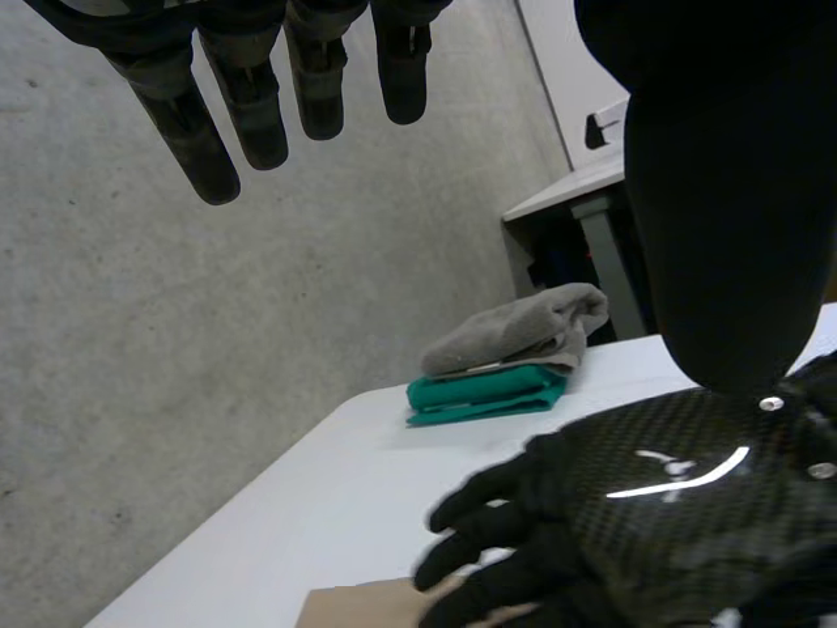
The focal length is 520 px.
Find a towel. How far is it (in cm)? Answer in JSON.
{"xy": [525, 389], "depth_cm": 59.9}
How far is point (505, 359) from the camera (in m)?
0.64
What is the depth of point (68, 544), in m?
0.56
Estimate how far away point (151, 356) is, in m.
0.68
